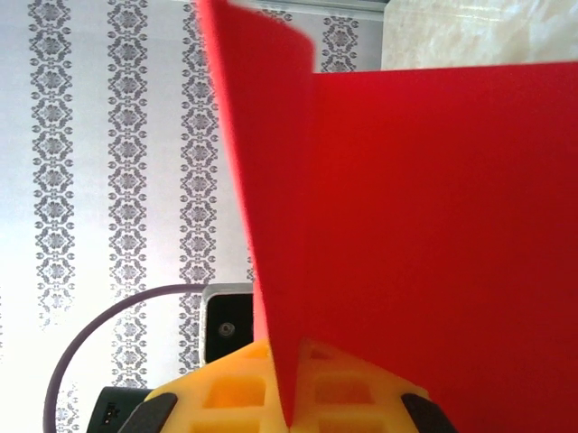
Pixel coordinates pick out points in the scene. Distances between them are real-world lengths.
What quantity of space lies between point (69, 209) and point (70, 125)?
0.157 m

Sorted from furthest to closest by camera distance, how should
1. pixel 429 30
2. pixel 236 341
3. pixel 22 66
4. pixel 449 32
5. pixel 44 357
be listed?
pixel 44 357 > pixel 22 66 > pixel 429 30 > pixel 449 32 > pixel 236 341

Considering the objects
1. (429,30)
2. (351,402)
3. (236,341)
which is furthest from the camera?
(429,30)

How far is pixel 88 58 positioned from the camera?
643mm

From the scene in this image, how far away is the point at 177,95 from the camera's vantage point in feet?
2.197

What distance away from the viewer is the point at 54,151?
654 mm

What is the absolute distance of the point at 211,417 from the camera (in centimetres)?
5.8

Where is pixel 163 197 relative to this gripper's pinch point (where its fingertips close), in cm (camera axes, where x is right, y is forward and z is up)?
(-24.5, 59.3, 8.0)

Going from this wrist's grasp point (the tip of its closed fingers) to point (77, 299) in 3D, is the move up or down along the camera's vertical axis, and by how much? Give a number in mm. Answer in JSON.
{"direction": "down", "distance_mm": 119}

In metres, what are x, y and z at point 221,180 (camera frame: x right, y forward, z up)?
(-0.132, 0.697, 0.077)

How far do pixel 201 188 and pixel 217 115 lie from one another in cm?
14.4

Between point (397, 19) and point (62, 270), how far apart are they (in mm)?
758

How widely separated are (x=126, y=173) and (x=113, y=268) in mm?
187

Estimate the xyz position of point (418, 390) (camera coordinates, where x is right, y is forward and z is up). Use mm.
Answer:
(23, 64, -31)

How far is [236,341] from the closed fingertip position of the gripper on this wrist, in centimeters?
12.1

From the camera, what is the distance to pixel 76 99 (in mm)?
649

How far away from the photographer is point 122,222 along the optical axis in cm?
68.3

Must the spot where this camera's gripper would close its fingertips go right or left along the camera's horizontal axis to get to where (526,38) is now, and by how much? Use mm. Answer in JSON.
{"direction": "right", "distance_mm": 206}

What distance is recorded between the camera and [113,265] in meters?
0.690

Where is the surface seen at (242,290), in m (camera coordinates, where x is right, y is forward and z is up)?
(-0.027, 0.208, -0.041)

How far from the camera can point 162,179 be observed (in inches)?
26.88

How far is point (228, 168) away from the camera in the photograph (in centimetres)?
69.5

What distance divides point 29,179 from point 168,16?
0.398m

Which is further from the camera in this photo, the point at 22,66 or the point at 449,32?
the point at 22,66

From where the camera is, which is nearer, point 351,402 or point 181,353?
point 351,402

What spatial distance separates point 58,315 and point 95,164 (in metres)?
0.305

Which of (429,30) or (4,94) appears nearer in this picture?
(429,30)
